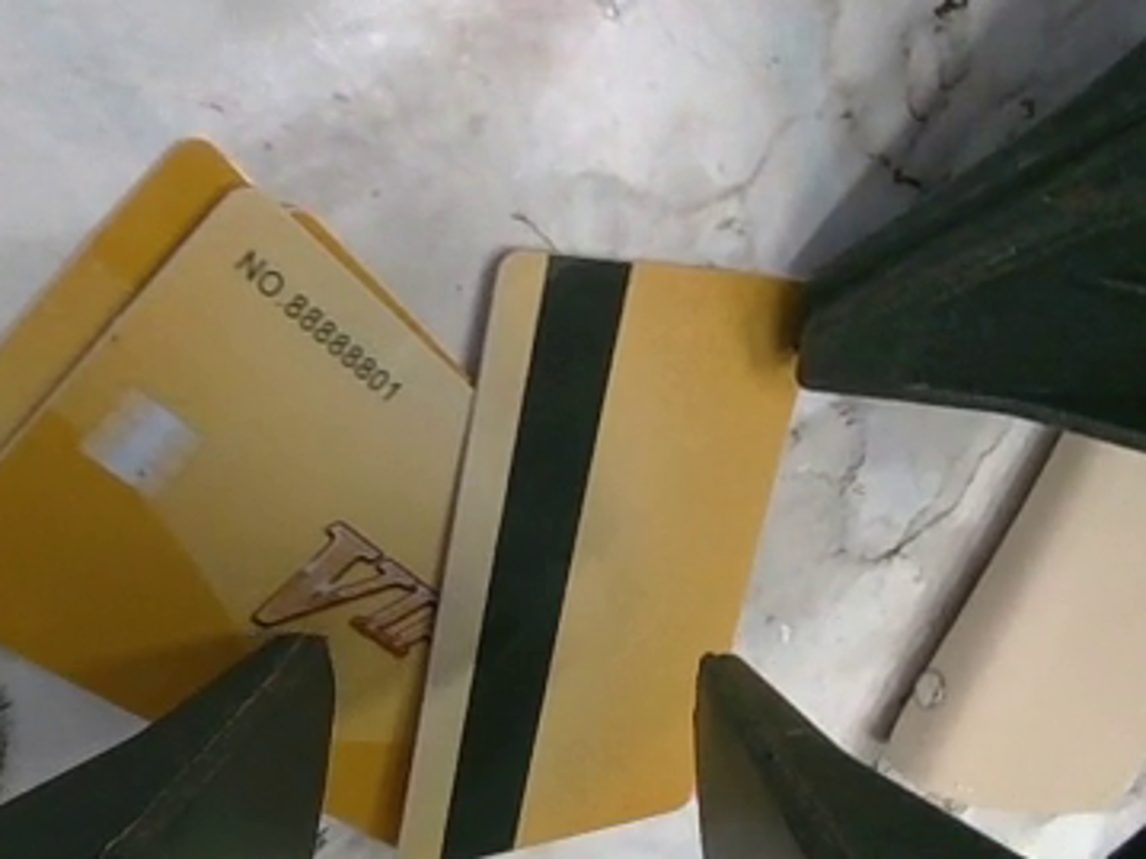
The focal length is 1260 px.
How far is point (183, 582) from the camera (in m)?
0.139
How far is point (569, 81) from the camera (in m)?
0.140
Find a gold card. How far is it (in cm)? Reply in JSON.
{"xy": [231, 480], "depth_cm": 13.7}
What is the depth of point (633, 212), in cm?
15.2
